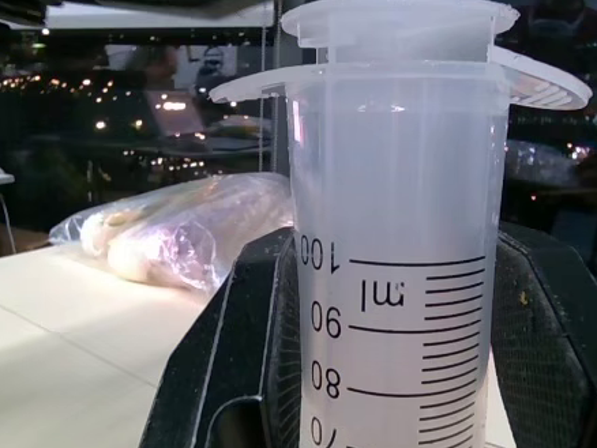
Checking: how far is the syringe at pixel [395, 305] from my camera right now? Reply in plain English.
Answer:
7.8 centimetres.
If you measured straight from the surface at [318, 209] to the syringe at pixel [395, 305] with a ruler, what would you get? Reply in plain English.
Answer:
Roughly 1.8 centimetres.
Estimate depth: the surface at [116, 347]. Reply in plain English.
Answer:
I'd estimate 44.8 centimetres.
Need depth of the surface at [404, 136] from the camera. Reply in plain English.
Answer:
It's 7.4 centimetres away.
what depth is the surface at [337, 3] at
Reply in plain English.
Answer:
The camera is 7.7 centimetres from the surface at [337, 3].
Could you estimate how far the surface at [350, 46] is from the camera? Reply in plain English.
Answer:
Its depth is about 7.9 centimetres.
distance from the surface at [116, 347] to the surface at [350, 46]? Reply in plain English.
Answer:
Around 42.0 centimetres.
